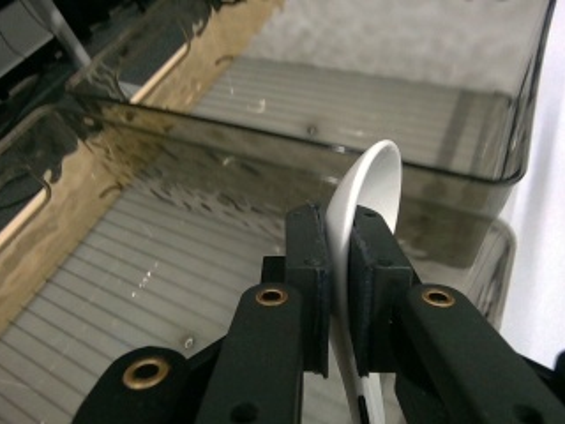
Comparing the point at (196, 138) and the point at (489, 80), the smaller distance from the camera belongs to the point at (196, 138).
The point at (195, 36) and the point at (150, 327) differ in depth, and the closer of them is the point at (150, 327).
The camera depth at the point at (73, 267) is 25.3 centimetres.
Looking through the camera, the point at (495, 158) is about 24.2 centimetres away.
The estimated depth of the point at (535, 320) from the camera is 18.4 centimetres.
The point at (73, 267) and the point at (150, 327) sit about 7.7 centimetres from each other.
